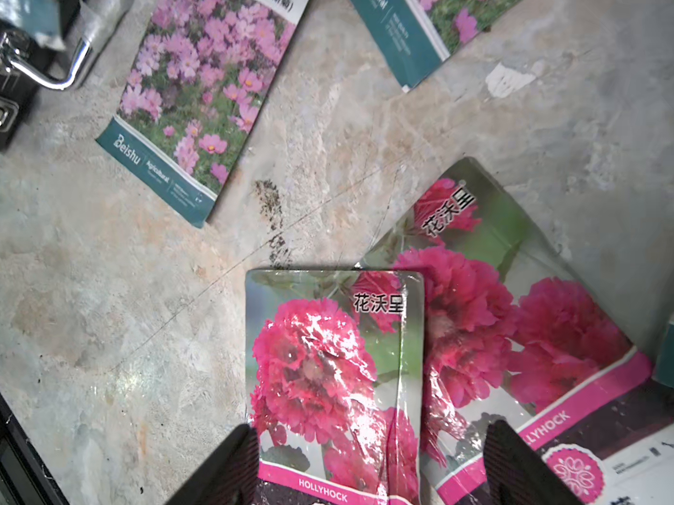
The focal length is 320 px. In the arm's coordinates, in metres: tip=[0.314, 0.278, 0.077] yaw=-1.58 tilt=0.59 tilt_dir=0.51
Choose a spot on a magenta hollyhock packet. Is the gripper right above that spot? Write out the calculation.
Magenta hollyhock packet: at (334, 326)
Spot straight below the gripper: (408, 373)
Offset right in the picture ≈ -0.040 m
Offset up in the picture ≈ 0.020 m
Picture right, in the arm's axes = (cos(yaw), sin(yaw)) = (cos(-1.58), sin(-1.58)) = (-0.009, -1.000)
Picture up, in the arm's axes = (-sin(yaw), cos(yaw)) = (1.000, -0.009)
Move = offset right * picture right + offset up * picture up = -0.040 * (-0.009, -1.000) + 0.020 * (1.000, -0.009) = (0.020, 0.040) m
Goal = tip + move = (0.314, 0.278) + (0.020, 0.040) = (0.334, 0.318) m
Distance to move = sqrt(0.020^2 + 0.040^2) = 0.045 m
Lined up (within 0.02 m)? 0.045 >= 0.02, so no
